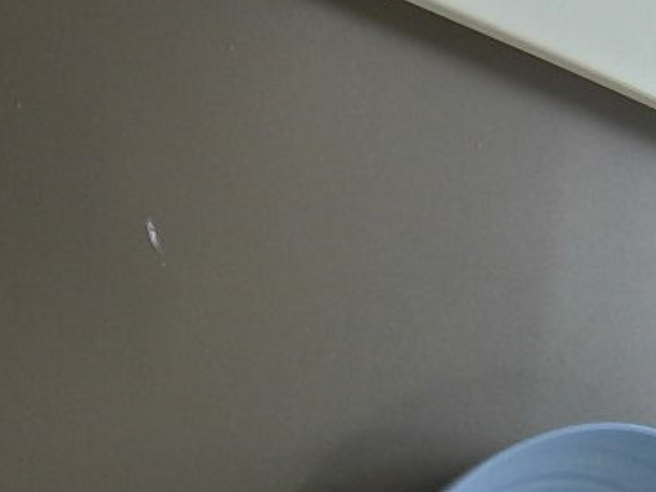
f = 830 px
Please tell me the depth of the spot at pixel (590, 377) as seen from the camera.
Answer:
317mm.
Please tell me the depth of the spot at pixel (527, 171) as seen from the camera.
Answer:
316mm.
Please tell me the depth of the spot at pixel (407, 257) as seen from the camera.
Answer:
288mm.
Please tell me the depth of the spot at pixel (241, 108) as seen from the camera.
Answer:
268mm.
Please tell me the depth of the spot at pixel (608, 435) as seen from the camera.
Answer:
278mm.
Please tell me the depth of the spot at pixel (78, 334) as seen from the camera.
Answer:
237mm.
